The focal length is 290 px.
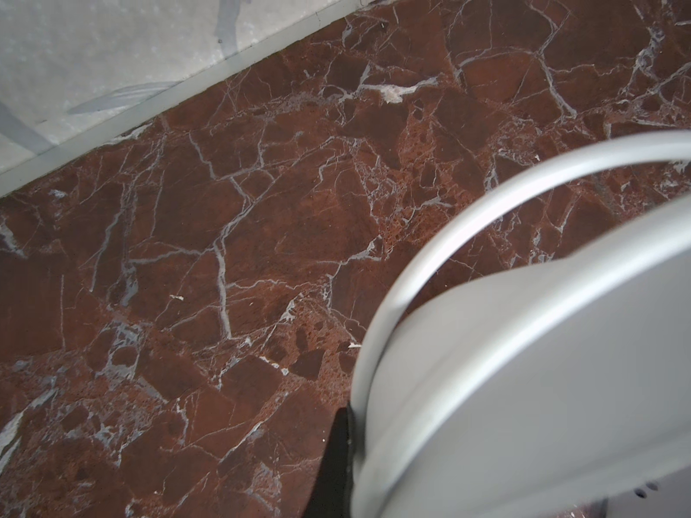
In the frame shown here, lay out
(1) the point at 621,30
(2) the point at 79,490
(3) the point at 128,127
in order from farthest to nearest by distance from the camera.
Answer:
(1) the point at 621,30
(3) the point at 128,127
(2) the point at 79,490

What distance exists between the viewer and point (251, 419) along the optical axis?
249 mm

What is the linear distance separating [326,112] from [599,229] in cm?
30.4

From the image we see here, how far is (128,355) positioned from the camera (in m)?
0.26

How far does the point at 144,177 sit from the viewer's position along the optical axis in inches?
11.11

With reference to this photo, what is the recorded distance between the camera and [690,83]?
325 mm

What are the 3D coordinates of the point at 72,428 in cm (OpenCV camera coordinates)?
(-21.8, 12.7, 24.4)

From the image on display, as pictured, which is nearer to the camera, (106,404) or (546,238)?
(106,404)

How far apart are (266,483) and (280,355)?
94 mm

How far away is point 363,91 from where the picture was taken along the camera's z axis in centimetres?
30.6

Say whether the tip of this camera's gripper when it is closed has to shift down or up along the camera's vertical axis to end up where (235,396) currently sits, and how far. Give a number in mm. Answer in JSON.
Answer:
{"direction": "down", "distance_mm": 58}

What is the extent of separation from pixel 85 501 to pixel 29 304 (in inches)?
6.19

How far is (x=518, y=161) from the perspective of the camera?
0.979 ft

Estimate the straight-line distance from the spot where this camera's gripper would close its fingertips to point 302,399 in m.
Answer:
0.17

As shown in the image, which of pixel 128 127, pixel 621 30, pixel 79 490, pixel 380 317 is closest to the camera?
pixel 380 317

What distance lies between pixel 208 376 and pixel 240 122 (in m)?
0.23

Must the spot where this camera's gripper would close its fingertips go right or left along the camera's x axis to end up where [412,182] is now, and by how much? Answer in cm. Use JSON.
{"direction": "right", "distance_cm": 6.5}

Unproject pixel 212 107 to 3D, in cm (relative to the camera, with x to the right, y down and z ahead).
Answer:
(-13.2, -14.2, 29.7)

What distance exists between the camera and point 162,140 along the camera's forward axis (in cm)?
28.9

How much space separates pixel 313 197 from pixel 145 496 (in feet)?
0.88

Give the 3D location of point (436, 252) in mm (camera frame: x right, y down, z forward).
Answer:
(24, -2, 73)

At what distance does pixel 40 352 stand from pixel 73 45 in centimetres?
24.0

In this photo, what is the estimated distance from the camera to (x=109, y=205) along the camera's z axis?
277mm

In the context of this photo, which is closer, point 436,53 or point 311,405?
point 311,405

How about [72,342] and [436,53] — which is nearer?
[72,342]

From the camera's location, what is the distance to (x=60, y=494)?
0.24m

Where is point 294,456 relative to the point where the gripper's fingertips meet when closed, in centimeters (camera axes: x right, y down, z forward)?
(-4.5, 10.3, 15.0)
